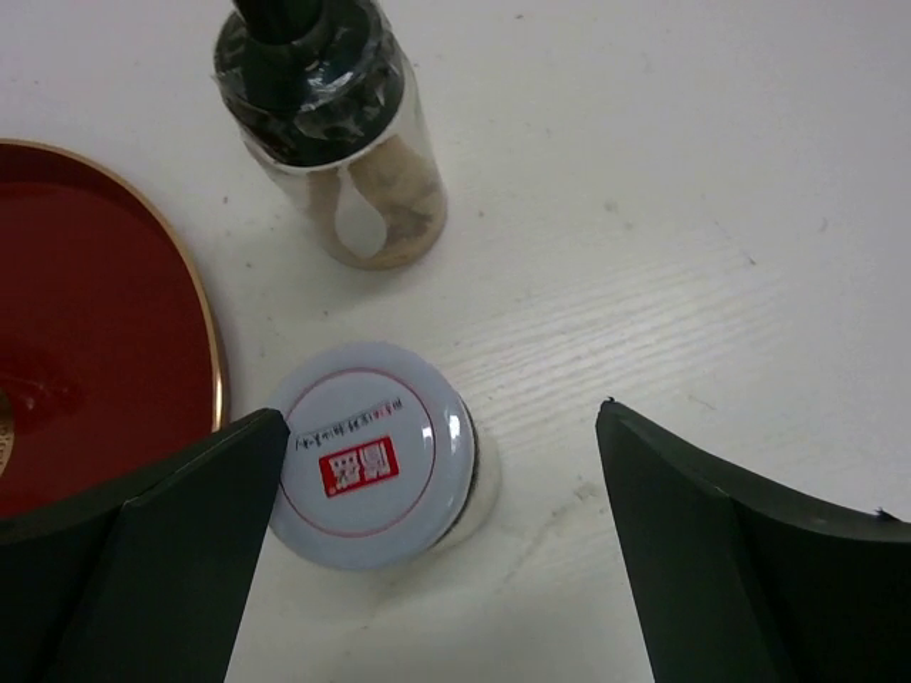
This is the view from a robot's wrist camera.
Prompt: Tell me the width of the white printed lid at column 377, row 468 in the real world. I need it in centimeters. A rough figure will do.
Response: That'd be about 5 cm.

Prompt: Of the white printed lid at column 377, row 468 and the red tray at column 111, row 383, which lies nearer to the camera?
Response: The white printed lid is in front.

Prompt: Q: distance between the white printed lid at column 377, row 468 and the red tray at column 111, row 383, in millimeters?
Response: They're about 186 mm apart.

